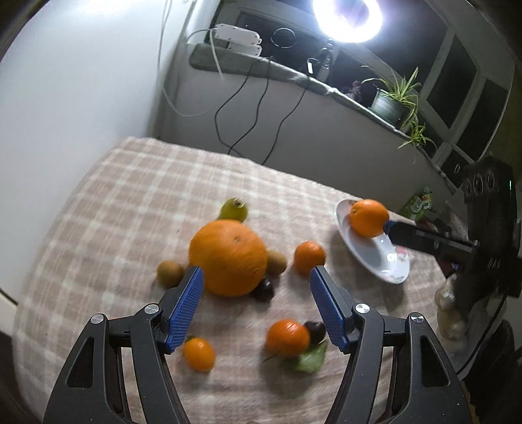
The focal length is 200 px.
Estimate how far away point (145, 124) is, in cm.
42.6
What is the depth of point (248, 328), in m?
0.167
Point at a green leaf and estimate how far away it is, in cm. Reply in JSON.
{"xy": [308, 358], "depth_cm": 14.6}
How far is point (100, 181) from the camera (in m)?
0.215
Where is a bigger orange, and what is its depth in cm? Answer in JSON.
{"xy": [230, 257], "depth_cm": 15.9}
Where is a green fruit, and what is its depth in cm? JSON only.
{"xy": [234, 209], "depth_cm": 24.1}
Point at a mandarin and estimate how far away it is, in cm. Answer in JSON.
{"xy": [309, 257], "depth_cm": 21.8}
